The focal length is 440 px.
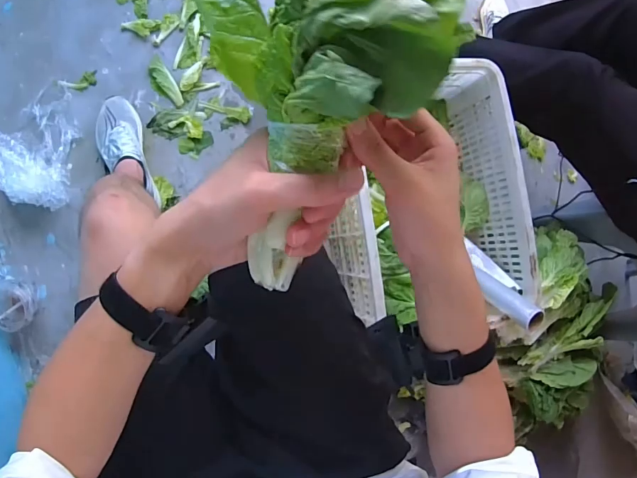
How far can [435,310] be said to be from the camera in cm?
33.3

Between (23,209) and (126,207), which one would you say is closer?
(126,207)

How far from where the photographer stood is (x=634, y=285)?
123.4 cm

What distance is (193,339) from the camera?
0.34 metres

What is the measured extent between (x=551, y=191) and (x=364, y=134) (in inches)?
44.49

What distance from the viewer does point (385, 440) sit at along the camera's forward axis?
0.47 meters

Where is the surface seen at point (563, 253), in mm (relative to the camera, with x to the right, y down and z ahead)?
(532, 41, 842)

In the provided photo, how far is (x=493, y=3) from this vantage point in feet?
3.55

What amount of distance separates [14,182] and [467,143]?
1038mm

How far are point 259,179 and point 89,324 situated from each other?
0.541ft

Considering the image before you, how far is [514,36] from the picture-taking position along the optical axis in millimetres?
985

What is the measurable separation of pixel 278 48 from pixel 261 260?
13.8 cm

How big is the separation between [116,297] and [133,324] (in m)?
0.02

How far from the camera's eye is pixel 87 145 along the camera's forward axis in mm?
895

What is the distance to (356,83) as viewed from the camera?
0.671 feet

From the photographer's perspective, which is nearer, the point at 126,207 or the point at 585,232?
the point at 126,207

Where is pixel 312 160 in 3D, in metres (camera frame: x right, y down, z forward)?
(-0.004, -0.048, 0.265)

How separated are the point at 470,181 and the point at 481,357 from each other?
691 mm

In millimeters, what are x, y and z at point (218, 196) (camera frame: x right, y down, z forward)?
(-61, -26, 262)

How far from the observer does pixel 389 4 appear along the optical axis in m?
0.18
